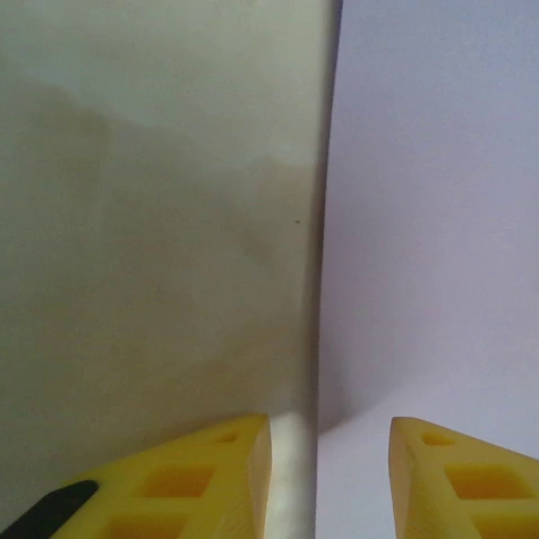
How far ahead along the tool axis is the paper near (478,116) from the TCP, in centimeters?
3.9 cm ahead.
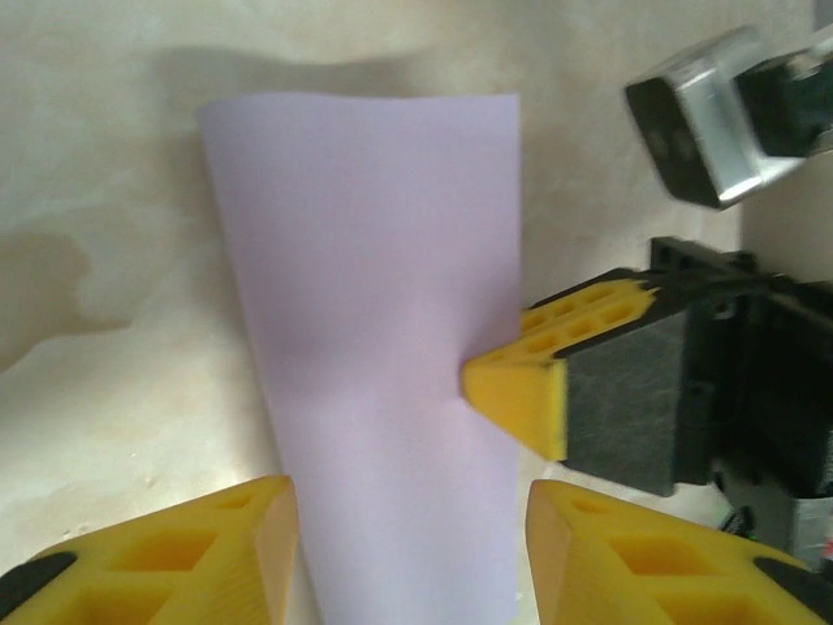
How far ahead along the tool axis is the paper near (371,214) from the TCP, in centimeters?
7.7 cm ahead.
